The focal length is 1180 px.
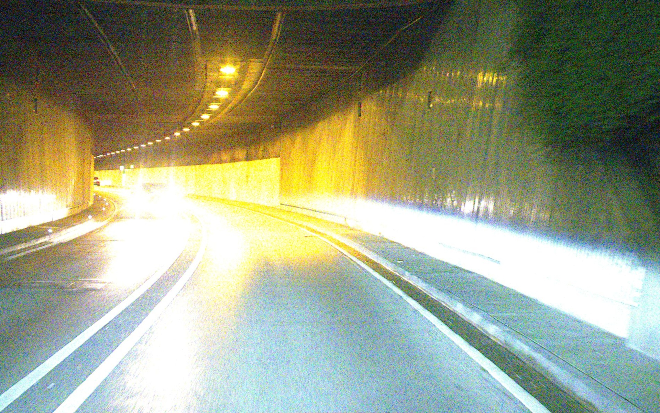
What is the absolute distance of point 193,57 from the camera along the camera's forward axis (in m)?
32.3

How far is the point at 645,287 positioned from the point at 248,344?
12.4 ft

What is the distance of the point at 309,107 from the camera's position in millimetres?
51920

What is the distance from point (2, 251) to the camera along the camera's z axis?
23.2 metres

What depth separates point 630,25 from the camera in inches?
357

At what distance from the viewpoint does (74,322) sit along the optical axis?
12.8m

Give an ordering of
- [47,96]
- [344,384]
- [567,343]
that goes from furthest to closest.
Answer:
[47,96], [567,343], [344,384]

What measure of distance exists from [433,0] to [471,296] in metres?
7.41

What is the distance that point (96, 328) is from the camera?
40.3 ft

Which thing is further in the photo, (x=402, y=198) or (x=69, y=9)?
(x=402, y=198)

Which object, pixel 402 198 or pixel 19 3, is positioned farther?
pixel 402 198

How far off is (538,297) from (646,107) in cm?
625

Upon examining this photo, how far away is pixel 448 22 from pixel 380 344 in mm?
11966

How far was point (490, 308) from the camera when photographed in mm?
13898

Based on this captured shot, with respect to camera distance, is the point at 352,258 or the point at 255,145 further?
the point at 255,145

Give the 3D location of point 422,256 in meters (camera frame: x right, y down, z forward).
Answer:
(1.89, 1.07, 23.48)

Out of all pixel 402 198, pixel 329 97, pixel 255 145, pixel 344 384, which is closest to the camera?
pixel 344 384

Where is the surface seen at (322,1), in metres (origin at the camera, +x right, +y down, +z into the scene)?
(-0.10, -3.86, 22.78)

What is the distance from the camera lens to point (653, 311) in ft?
31.4

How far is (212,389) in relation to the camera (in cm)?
880

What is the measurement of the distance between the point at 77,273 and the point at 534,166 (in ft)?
27.8

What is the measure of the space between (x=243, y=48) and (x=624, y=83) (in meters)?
21.8

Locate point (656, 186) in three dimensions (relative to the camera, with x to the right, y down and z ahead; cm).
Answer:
(278, -13, 996)
